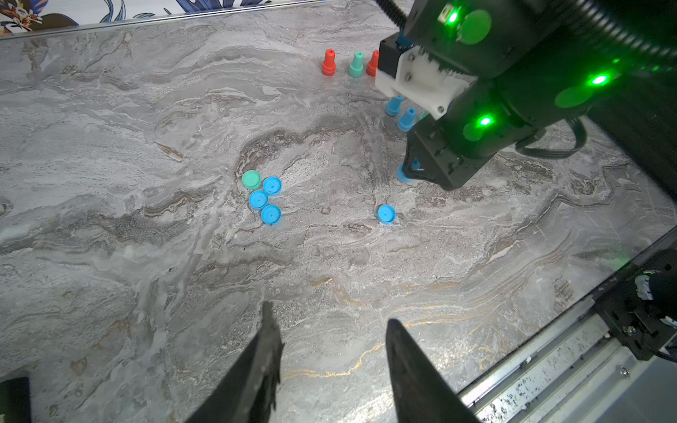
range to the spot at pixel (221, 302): 27 cm
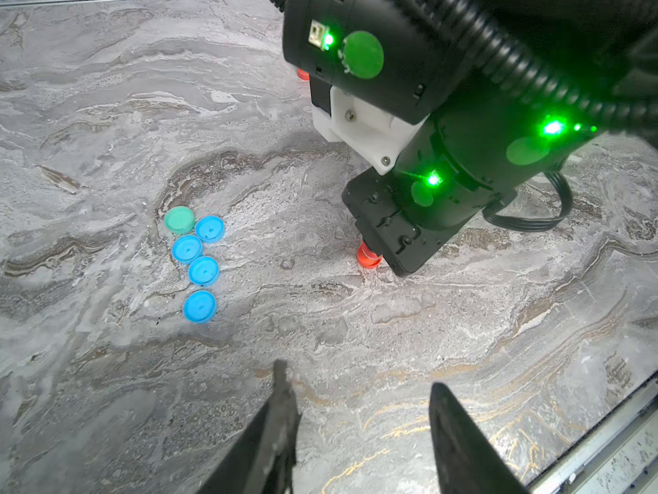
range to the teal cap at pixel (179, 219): 32 cm
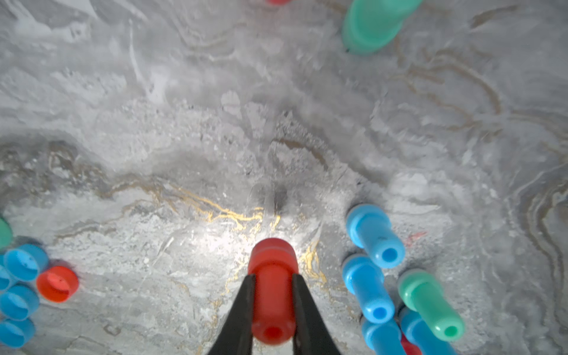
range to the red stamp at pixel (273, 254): 10 cm
